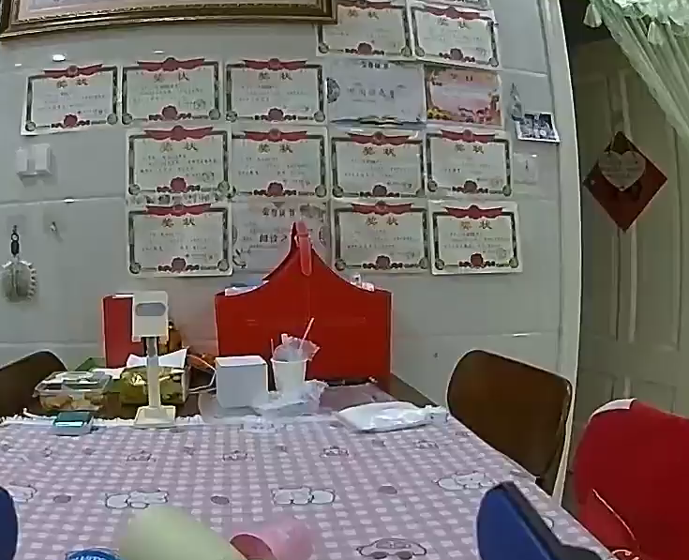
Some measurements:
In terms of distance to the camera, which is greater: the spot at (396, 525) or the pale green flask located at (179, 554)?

The spot at (396, 525)

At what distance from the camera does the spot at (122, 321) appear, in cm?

Roughly 131.5 centimetres

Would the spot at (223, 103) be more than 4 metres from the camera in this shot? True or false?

False

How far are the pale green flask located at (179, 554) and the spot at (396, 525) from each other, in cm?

Roughly 27.9 centimetres

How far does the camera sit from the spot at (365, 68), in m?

Roughly 1.565 metres

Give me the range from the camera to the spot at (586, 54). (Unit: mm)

Roughly 2391 millimetres

